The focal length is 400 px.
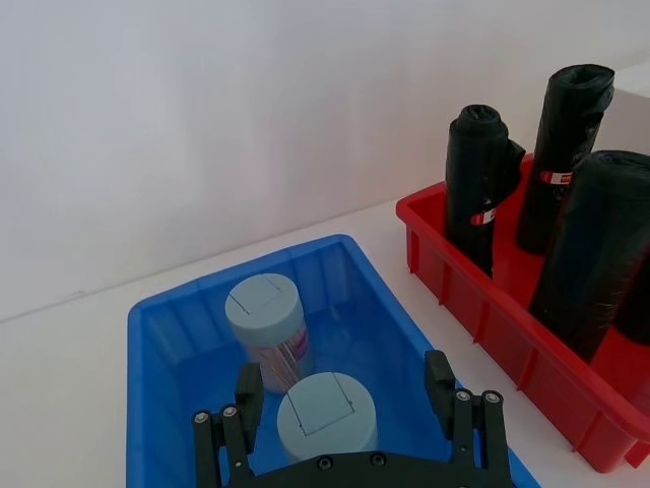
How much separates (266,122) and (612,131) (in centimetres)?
34.3

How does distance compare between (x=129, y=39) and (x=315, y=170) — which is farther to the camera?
(x=315, y=170)

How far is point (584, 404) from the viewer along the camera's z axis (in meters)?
0.222

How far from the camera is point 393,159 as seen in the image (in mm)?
450

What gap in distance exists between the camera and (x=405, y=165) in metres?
0.461

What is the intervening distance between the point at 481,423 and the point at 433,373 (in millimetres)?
25

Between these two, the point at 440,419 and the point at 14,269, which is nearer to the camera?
the point at 440,419

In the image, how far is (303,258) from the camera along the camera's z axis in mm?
315

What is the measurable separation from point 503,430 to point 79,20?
355 mm

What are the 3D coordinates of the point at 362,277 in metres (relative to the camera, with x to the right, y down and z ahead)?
(0.026, 0.028, 0.295)

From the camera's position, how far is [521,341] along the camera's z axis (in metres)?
0.258

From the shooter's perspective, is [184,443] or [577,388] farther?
[184,443]

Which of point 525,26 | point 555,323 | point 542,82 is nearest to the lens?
point 555,323

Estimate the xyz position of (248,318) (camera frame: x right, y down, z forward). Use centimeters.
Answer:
(-4.8, 4.9, 24.5)

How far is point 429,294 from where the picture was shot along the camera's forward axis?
1.178 ft

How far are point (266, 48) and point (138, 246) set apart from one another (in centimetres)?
22.2

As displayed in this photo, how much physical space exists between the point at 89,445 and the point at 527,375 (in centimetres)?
31.0

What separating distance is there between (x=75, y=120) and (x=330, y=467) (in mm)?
319

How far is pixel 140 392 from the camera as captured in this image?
22.6 centimetres

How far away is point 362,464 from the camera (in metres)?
0.127

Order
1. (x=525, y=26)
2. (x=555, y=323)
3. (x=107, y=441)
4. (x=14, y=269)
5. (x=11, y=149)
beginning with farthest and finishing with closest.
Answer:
1. (x=525, y=26)
2. (x=14, y=269)
3. (x=11, y=149)
4. (x=107, y=441)
5. (x=555, y=323)

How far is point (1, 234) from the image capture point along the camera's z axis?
1.106 feet

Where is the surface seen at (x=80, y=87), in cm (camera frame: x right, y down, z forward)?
(-18.8, -11.5, 30.2)
